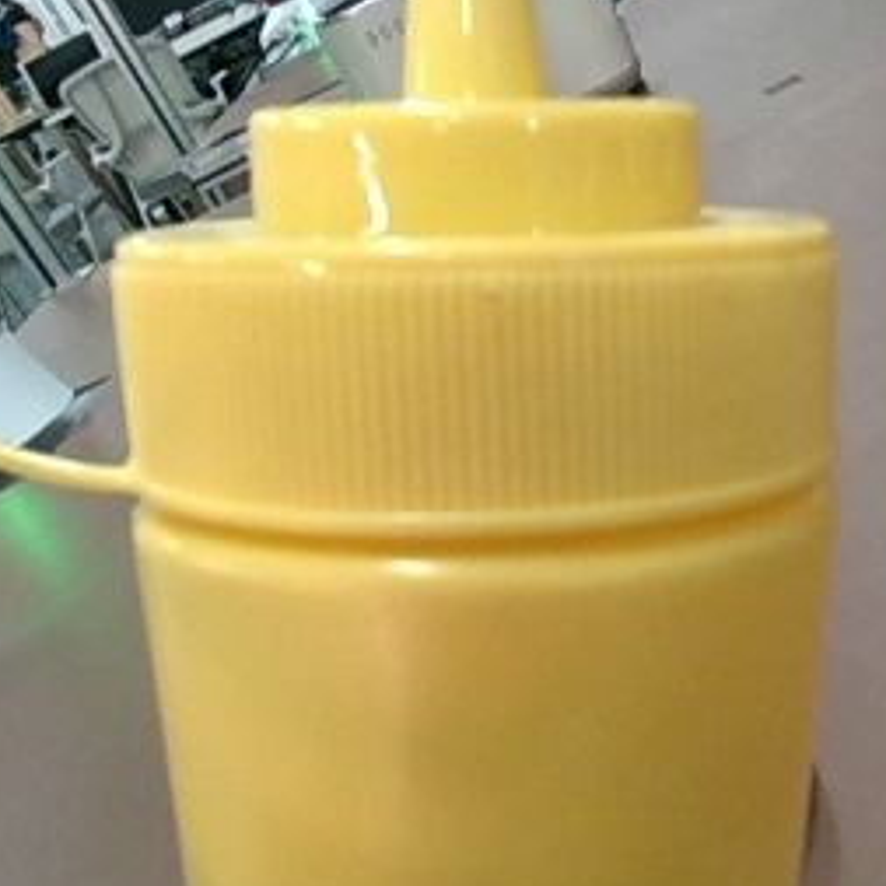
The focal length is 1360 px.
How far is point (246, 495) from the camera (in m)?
0.085
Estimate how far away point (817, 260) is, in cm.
9.2
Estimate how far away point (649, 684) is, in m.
0.089
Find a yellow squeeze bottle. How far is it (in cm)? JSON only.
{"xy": [481, 414], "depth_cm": 8.2}
